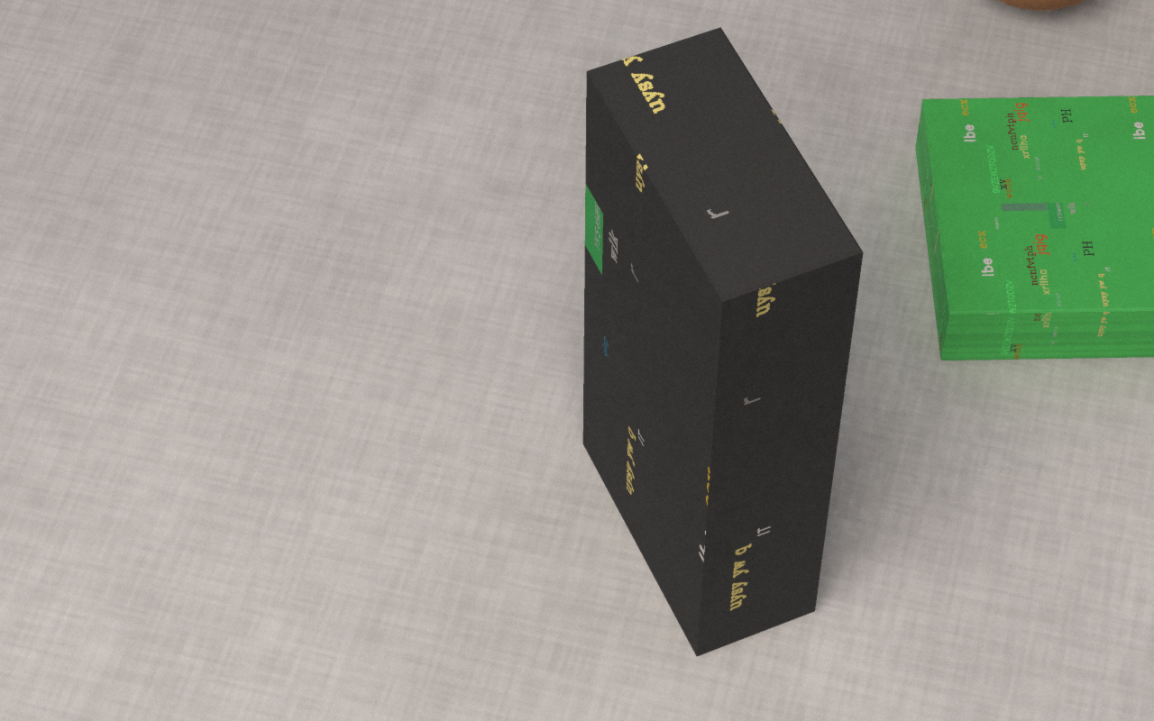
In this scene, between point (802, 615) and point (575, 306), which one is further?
point (575, 306)

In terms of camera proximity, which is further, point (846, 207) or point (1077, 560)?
point (846, 207)

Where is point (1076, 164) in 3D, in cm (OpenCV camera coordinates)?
(16.1, -6.3, 94.0)

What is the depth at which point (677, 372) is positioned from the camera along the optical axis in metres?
0.779

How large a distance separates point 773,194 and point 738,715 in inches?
7.20

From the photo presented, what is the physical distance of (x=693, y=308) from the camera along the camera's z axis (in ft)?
2.445

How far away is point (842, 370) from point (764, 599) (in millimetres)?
106

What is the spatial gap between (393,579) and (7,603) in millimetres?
116

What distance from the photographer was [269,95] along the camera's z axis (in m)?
0.990

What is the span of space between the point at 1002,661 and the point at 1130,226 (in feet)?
0.507

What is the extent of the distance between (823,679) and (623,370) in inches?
4.41

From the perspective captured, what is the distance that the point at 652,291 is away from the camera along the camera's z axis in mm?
776

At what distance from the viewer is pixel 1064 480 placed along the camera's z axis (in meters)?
0.899

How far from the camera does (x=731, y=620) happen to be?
2.795 feet

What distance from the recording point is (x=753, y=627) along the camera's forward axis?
86.1 cm

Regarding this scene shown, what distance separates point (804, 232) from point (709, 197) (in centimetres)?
2.6

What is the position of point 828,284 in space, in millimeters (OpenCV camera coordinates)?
(64, -19, 734)

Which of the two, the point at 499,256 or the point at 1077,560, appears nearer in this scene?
the point at 1077,560

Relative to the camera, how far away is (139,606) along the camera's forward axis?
2.857 feet

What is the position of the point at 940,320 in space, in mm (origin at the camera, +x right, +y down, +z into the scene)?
(115, -13, 923)

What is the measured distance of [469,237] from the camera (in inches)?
37.57
